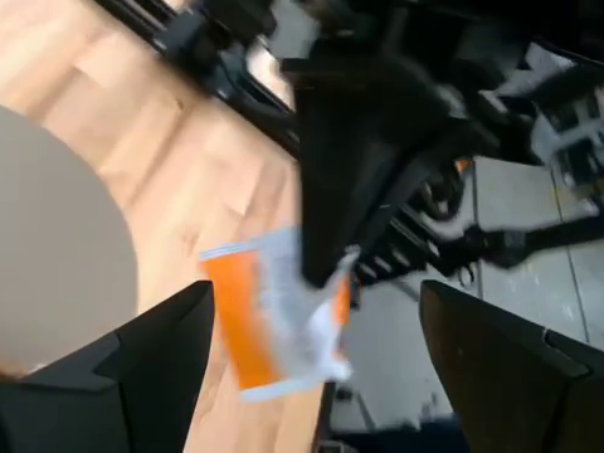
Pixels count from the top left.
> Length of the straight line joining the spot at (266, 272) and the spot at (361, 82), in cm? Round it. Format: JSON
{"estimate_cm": 8}
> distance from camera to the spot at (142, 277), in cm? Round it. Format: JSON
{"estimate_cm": 44}
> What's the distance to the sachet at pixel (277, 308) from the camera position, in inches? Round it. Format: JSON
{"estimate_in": 6}
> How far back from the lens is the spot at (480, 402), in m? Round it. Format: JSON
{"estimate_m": 0.08}
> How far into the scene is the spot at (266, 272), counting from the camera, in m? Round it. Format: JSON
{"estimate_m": 0.16}
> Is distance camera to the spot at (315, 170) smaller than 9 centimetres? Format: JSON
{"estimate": false}
